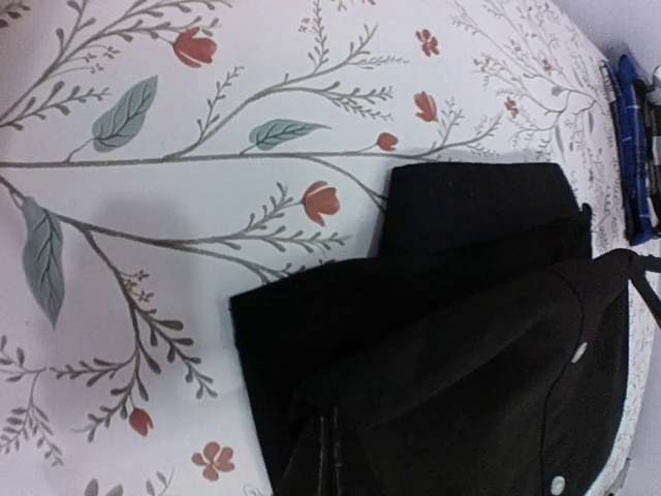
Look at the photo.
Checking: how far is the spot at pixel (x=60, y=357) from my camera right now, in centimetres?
Looks like 9 cm.
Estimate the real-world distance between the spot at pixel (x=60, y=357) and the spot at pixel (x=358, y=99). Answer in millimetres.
I'd say 146 mm.
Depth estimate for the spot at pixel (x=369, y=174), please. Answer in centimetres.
14 cm or so.
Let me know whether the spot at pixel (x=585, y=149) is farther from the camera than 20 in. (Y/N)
N
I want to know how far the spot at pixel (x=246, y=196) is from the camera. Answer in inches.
Close to 5 in.
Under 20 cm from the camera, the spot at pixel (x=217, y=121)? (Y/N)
Y
